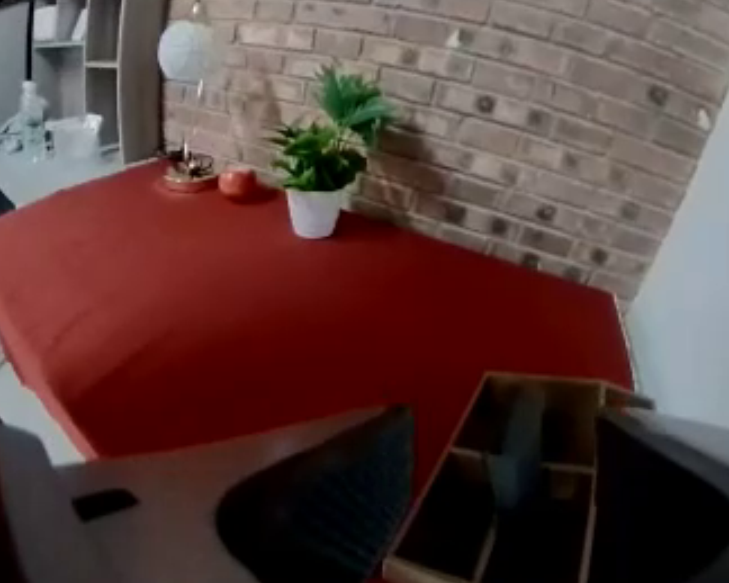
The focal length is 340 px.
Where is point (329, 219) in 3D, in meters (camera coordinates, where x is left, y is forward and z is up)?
(0.069, 0.662, 0.134)

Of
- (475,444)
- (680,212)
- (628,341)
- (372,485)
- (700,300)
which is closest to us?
(372,485)

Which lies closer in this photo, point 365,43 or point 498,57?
point 498,57

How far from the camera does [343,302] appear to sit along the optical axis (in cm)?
56.4

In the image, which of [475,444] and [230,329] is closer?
[475,444]

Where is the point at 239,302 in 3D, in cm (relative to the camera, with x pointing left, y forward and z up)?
(19.1, 54.8, -1.9)

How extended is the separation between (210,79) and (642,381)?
1.245 meters

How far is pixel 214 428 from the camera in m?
0.396

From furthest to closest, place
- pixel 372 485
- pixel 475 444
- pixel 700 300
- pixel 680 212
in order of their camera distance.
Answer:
pixel 680 212 → pixel 700 300 → pixel 475 444 → pixel 372 485

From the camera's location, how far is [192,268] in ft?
1.964

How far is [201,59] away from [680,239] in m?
1.032

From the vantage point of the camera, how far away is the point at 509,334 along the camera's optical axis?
52.3 cm

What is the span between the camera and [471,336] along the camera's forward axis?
51.8 cm

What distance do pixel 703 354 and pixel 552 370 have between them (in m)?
0.231

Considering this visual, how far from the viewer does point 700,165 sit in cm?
39.5

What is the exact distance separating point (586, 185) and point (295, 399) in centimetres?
62.1

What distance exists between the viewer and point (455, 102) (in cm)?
59.5

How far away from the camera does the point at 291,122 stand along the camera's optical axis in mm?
797

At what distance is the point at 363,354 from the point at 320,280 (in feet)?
0.559

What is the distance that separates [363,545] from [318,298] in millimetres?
489

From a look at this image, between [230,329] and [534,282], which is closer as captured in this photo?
[230,329]

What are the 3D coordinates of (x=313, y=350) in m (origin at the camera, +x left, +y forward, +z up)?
(0.070, 0.489, -0.079)

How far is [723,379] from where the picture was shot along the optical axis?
10.54 inches
